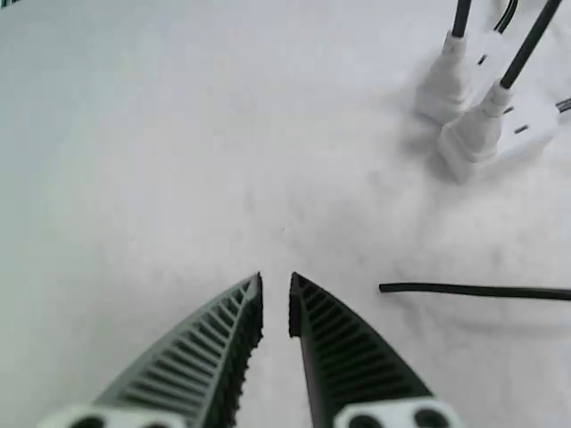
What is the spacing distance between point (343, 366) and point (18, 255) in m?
0.210

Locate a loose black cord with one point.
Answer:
(472, 290)

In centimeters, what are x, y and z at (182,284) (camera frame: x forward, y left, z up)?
(20.4, 4.7, -3.8)

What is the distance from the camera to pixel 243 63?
0.224 m

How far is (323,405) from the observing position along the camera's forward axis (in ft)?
0.277

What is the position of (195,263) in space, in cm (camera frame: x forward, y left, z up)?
(20.6, 4.1, -2.8)

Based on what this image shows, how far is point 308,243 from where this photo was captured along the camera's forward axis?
19.6 centimetres

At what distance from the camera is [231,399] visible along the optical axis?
0.094m

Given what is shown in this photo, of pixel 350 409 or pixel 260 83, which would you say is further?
pixel 260 83

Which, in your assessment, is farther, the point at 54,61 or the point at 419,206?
the point at 54,61

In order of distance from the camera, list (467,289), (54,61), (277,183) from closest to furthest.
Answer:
1. (467,289)
2. (277,183)
3. (54,61)

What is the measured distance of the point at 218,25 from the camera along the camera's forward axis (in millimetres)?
233

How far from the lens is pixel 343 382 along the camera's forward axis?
0.089 metres

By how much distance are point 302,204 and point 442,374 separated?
0.097m

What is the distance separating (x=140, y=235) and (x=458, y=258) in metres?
0.157

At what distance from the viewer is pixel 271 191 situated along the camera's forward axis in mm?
206

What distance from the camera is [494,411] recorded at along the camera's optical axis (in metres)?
0.165

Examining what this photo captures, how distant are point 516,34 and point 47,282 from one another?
0.899 ft
